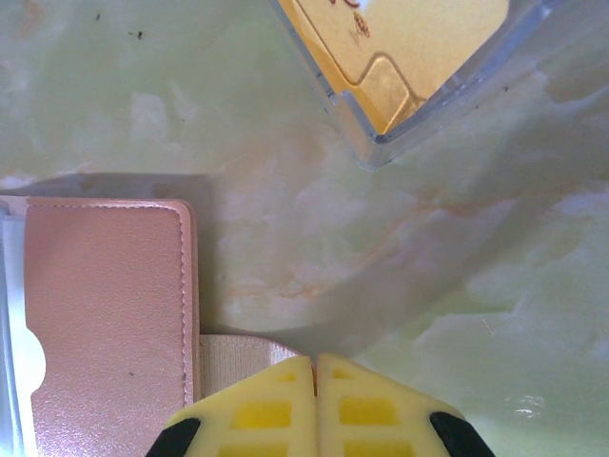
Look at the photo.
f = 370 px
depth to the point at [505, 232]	9.4 cm
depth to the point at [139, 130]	11.7 cm
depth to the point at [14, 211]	12.4 cm
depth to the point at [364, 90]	8.3 cm
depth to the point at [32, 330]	11.6 cm
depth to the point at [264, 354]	11.2 cm
